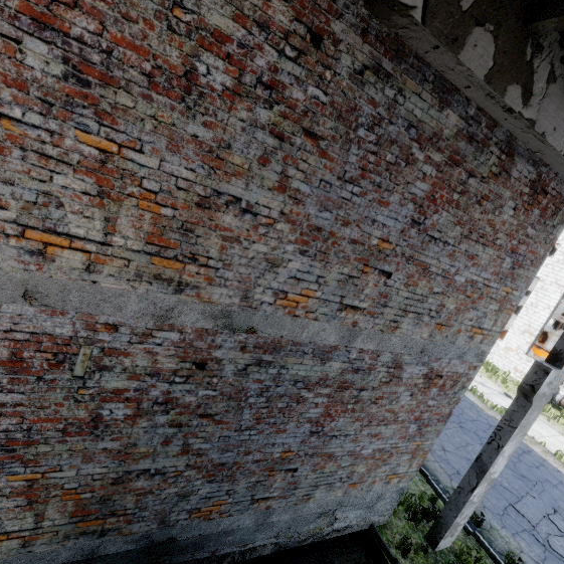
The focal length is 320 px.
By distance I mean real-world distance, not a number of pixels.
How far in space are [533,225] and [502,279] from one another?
0.99 m

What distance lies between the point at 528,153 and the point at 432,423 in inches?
202

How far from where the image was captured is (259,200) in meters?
3.24

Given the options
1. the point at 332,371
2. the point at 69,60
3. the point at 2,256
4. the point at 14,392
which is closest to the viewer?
the point at 69,60

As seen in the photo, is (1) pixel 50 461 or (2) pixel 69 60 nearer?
(2) pixel 69 60

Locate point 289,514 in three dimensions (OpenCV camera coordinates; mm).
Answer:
(127, 4071, 5730)

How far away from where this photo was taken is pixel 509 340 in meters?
23.1

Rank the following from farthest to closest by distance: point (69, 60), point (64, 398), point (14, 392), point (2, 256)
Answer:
1. point (64, 398)
2. point (14, 392)
3. point (2, 256)
4. point (69, 60)

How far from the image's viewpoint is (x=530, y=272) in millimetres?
5758

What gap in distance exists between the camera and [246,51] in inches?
105

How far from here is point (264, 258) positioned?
3.52 metres

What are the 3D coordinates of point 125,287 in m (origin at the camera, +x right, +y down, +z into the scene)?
(-1.48, 0.05, 3.06)

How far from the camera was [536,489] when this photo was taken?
10.8 meters

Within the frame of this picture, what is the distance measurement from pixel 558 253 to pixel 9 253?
2818 cm

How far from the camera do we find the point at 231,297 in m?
3.55

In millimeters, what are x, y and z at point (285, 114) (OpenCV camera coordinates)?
(30, -1581, 2995)

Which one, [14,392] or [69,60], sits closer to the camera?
[69,60]

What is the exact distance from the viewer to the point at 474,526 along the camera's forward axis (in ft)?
27.6

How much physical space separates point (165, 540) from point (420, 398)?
468 centimetres

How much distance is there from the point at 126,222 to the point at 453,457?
12.6m

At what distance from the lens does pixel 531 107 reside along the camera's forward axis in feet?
10.4

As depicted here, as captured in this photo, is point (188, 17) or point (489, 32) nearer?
point (188, 17)

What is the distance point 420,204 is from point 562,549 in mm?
10948
